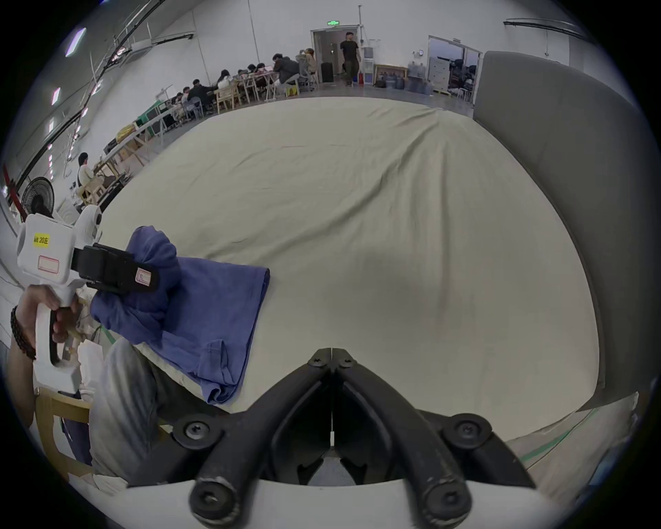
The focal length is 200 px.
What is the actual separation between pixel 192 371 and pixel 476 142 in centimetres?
100.7

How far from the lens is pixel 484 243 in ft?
0.865

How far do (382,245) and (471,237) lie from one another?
16.3 centimetres

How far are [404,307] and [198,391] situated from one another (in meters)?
0.285

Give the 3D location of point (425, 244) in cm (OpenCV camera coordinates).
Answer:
(14.2, -3.1, 26.9)

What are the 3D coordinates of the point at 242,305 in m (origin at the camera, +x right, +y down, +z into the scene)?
(-0.112, 0.052, 0.231)

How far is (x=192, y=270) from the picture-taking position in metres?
0.261

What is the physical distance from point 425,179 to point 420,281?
9.88 inches

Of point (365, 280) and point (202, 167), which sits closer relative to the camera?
point (365, 280)

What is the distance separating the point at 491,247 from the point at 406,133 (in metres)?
0.468

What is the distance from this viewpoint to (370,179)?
0.361 m

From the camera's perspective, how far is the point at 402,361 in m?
0.190

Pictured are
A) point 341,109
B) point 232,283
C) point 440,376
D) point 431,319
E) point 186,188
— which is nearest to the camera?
point 440,376

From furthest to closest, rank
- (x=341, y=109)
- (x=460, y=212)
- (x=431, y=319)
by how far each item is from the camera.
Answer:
1. (x=341, y=109)
2. (x=460, y=212)
3. (x=431, y=319)

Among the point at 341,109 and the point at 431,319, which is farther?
the point at 341,109

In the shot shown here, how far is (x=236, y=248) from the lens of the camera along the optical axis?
0.291 metres

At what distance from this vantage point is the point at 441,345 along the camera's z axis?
19.2 centimetres

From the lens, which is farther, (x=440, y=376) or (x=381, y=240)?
(x=381, y=240)

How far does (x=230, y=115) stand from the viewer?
3.208ft

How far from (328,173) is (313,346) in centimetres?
33.6

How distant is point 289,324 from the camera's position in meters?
0.221

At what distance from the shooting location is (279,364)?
19.7 centimetres

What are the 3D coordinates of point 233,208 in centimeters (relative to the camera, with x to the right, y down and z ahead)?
(-19.3, -11.2, 35.0)
